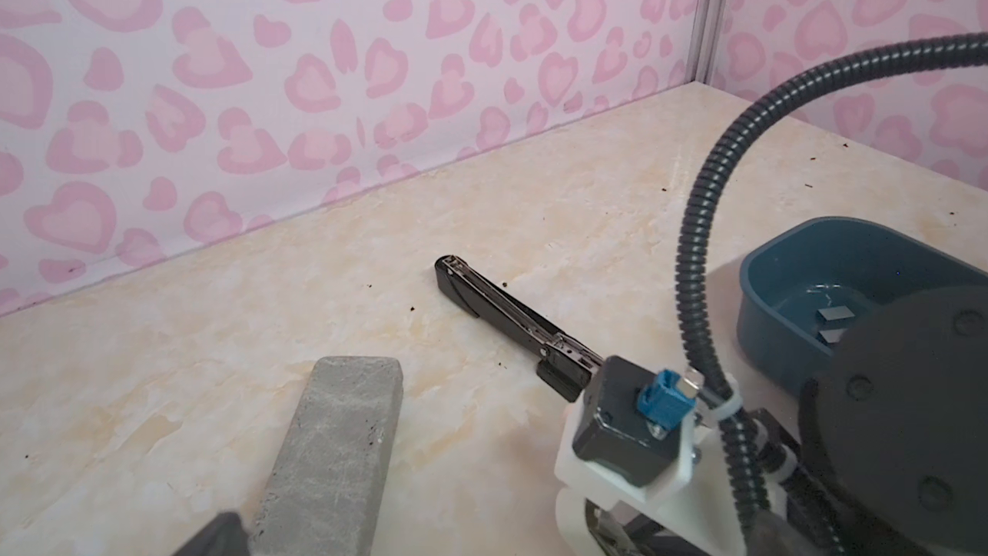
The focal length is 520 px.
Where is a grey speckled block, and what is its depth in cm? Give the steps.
Pixel: (323, 492)
Edge pixels: (268, 482), (378, 505)
Size in the image = sqrt((378 - 268)**2 + (505 - 482)**2) = 112 px
Actual size ~ 7.0 cm
Depth = focal length * actual size / size in the image = 520 * 7.0 / 112 = 32.5 cm
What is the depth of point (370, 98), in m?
0.633
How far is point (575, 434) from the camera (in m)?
0.193
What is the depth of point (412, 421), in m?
0.387
